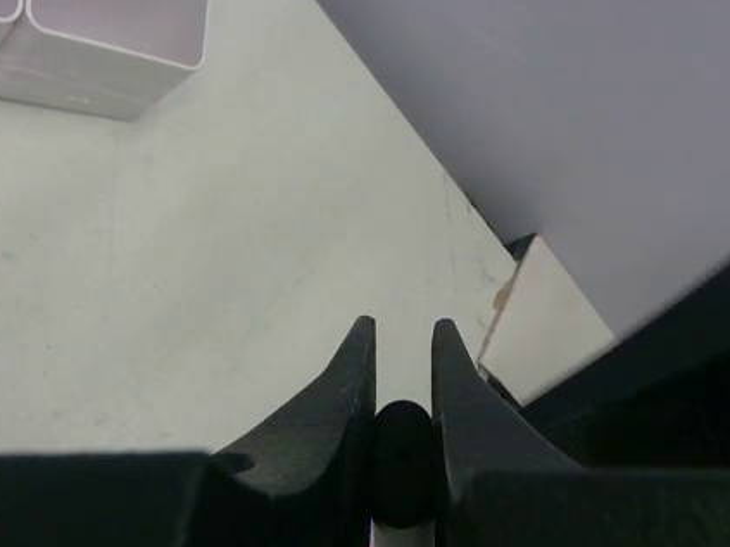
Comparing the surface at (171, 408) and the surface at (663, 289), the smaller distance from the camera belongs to the surface at (171, 408).
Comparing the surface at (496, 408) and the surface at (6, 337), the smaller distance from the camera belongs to the surface at (496, 408).
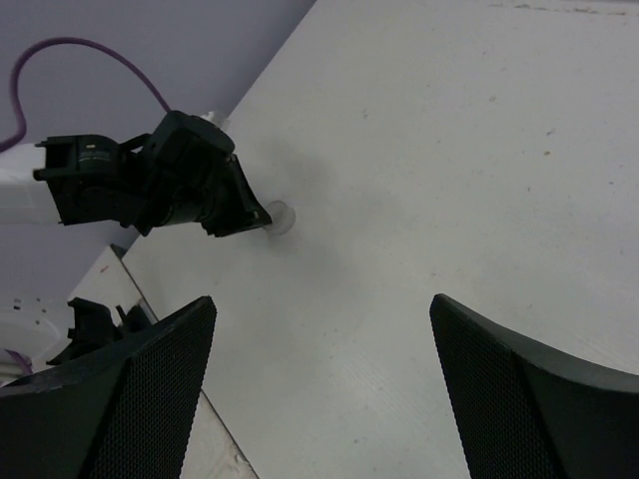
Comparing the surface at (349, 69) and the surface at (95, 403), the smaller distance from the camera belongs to the surface at (95, 403).
